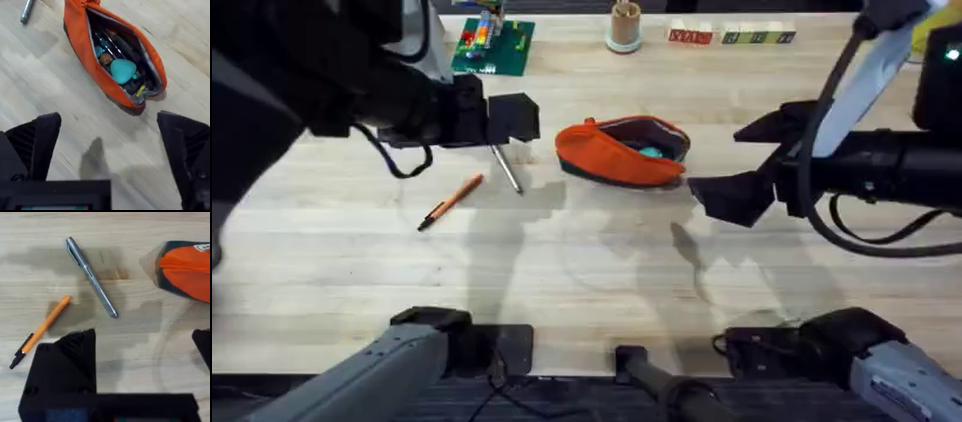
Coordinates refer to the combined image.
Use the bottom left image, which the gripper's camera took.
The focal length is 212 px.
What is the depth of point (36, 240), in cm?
31.2
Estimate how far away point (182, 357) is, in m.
0.389
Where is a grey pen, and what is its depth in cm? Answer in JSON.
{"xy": [91, 277], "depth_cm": 32.7}
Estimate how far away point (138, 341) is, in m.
0.368
